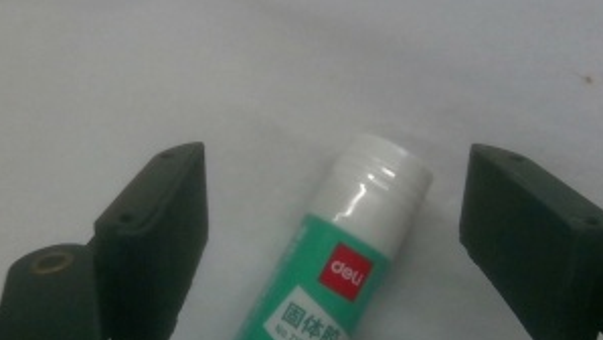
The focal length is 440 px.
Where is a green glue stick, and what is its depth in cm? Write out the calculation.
Location: (296, 330)
Endpoints: (285, 253), (368, 300)
Size in pixels = sqrt((368 - 285)^2 + (300 - 253)^2) = 95 px
Physical size: about 2.2 cm
Distance from the camera = focal length * physical size / size in pixels = 440 * 2.2 / 95 = 10.2 cm
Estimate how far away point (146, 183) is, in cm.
7.9
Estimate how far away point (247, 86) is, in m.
0.15
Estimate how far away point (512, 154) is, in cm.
9.3
